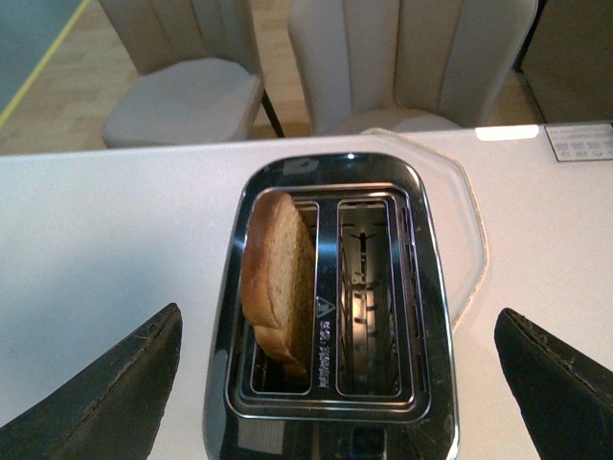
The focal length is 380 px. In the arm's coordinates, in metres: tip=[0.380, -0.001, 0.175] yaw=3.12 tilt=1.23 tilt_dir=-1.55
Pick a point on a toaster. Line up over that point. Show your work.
Toaster: at (330, 307)
Going straight down, the gripper lands at: (352, 442)
Error right in the picture ~ -0.009 m
Error up in the picture ~ 0.079 m
Picture right, in the arm's axes = (cos(yaw), sin(yaw)) = (cos(3.12), sin(3.12)) = (-1.000, 0.022)
Picture up, in the arm's axes = (-sin(yaw), cos(yaw)) = (-0.022, -1.000)
Move = error right * picture right + error up * picture up = -0.009 * (-1.000, 0.022) + 0.079 * (-0.022, -1.000) = (0.007, -0.079) m
Goal = tip + move = (0.380, -0.001) + (0.007, -0.079) = (0.387, -0.080) m
Length of the move = sqrt(0.007**2 + (-0.079)**2) = 0.079 m
Lined up to begin with (within 0.02 m)? 0.079 >= 0.02, so no
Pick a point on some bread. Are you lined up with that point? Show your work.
Bread: at (279, 278)
Going straight down, the gripper lands at: (352, 442)
Error right in the picture ~ -0.040 m
Error up in the picture ~ 0.090 m
Picture right, in the arm's axes = (cos(yaw), sin(yaw)) = (cos(3.12), sin(3.12)) = (-1.000, 0.022)
Picture up, in the arm's axes = (-sin(yaw), cos(yaw)) = (-0.022, -1.000)
Move = error right * picture right + error up * picture up = -0.040 * (-1.000, 0.022) + 0.090 * (-0.022, -1.000) = (0.038, -0.091) m
Goal = tip + move = (0.380, -0.001) + (0.038, -0.091) = (0.418, -0.092) m
Length of the move = sqrt(0.038**2 + (-0.091)**2) = 0.099 m
Lined up (within 0.02 m)? 0.099 >= 0.02, so no
